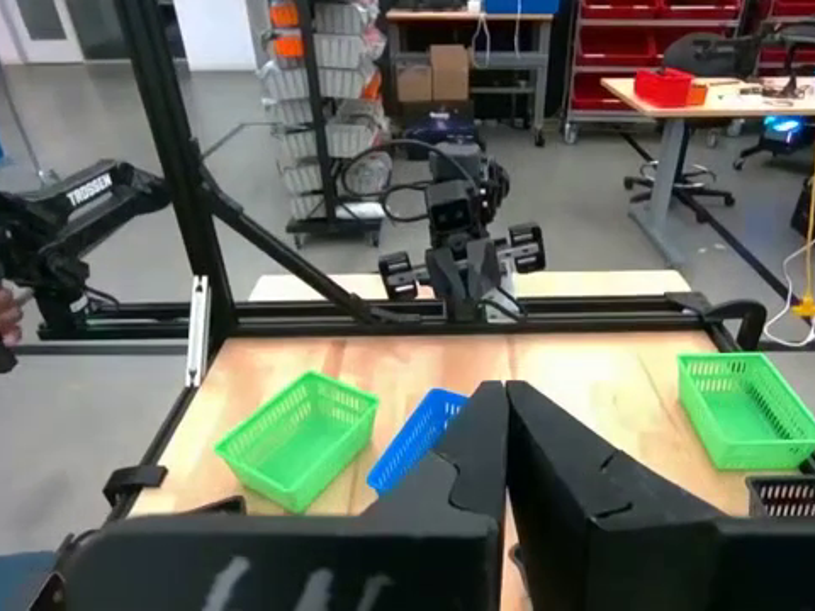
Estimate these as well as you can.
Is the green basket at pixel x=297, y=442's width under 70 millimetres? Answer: Nope.
